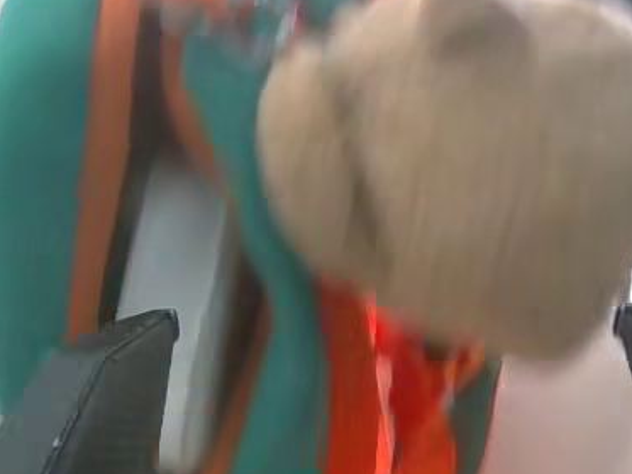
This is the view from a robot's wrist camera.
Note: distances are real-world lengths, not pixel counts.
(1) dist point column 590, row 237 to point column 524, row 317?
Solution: 16 millimeters
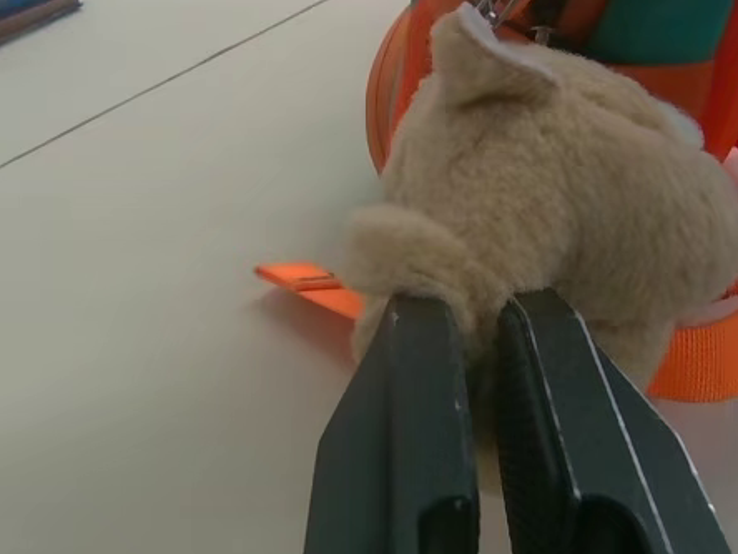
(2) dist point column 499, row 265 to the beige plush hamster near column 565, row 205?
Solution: 14 millimeters
